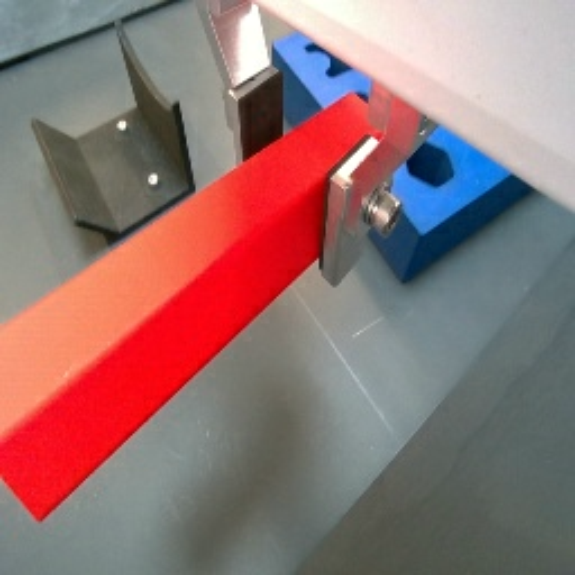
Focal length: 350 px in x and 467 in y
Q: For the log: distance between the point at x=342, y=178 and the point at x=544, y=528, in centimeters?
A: roughly 15.2 centimeters
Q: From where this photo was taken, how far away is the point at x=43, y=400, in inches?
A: roughly 3.1 inches
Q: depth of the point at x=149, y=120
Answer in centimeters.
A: roughly 36.1 centimeters
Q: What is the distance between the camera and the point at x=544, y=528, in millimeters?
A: roughly 155 millimeters
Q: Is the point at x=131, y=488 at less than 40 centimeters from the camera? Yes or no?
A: yes
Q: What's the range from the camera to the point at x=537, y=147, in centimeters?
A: roughly 5.5 centimeters
